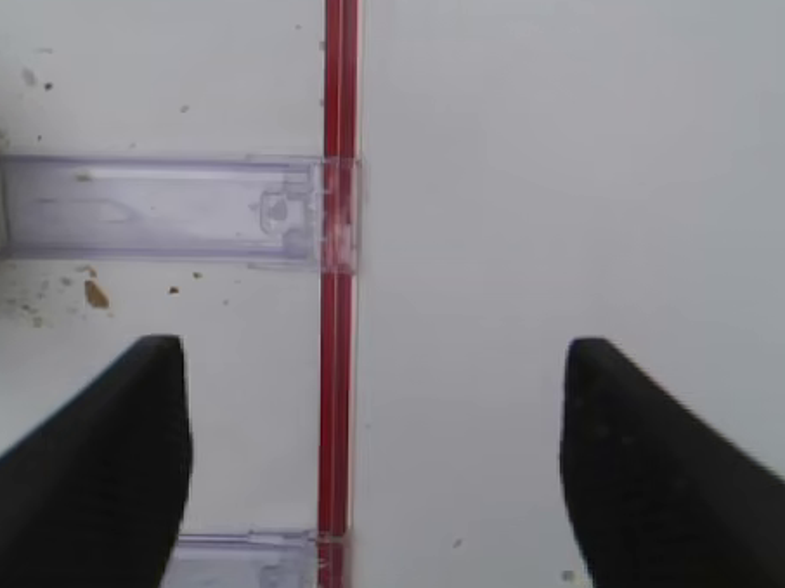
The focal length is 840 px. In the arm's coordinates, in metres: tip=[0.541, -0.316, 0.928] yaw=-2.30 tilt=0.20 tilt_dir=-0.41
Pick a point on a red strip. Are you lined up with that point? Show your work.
Red strip: pixel (340, 127)
Where the gripper would land: (404, 181)
Error right in the image: about -0.020 m
Error up in the image: about 0.018 m
Image right, in the arm's axes = (cos(yaw), sin(yaw)) = (cos(-2.30), sin(-2.30)) = (-0.666, -0.746)
Image up, in the arm's axes = (-sin(yaw), cos(yaw)) = (0.746, -0.666)
Move = error right * image right + error up * image up = -0.020 * (-0.666, -0.746) + 0.018 * (0.746, -0.666) = (0.027, 0.003) m
Goal = tip + move = (0.541, -0.316) + (0.027, 0.003) = (0.568, -0.313) m
Length of the move = sqrt(0.027^2 + 0.003^2) = 0.027 m
Lined up (within 0.02 m)? 0.027 >= 0.02, so no
